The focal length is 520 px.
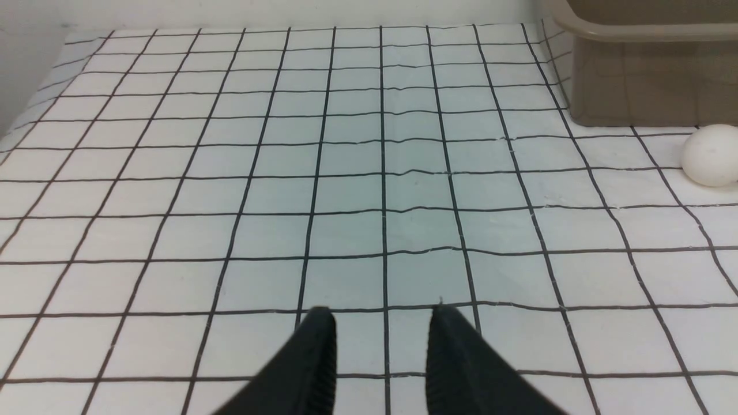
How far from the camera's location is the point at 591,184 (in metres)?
0.359

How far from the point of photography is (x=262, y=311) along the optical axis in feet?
0.945

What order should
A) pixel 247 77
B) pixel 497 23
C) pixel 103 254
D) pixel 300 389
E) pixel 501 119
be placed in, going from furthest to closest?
pixel 497 23 → pixel 247 77 → pixel 501 119 → pixel 103 254 → pixel 300 389

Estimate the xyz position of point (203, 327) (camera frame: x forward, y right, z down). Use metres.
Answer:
(0.282, -0.090, 0.061)

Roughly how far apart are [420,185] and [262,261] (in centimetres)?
12.2

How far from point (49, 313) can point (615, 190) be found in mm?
356

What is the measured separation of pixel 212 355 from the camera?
268 millimetres

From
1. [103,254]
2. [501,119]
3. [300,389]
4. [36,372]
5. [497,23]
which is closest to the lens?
[300,389]

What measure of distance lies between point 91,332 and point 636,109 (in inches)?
15.49

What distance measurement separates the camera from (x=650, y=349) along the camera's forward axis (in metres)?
0.263

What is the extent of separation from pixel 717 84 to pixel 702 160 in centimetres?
7.0

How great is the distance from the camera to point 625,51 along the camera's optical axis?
0.348 meters

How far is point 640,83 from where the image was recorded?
371 mm

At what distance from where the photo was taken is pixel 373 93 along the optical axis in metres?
0.459

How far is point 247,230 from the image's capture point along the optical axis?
336 millimetres

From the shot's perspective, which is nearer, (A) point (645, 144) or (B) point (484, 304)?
(B) point (484, 304)

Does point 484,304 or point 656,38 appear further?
point 656,38

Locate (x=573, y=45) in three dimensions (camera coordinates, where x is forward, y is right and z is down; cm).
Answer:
(36.1, 13.9, -11.7)

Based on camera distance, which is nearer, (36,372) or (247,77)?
(36,372)

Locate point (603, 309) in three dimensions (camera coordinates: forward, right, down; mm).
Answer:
(282, 125, 52)

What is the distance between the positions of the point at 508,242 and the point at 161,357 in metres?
0.207

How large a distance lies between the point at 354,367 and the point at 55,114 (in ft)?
1.184

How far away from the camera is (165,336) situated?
0.278 m
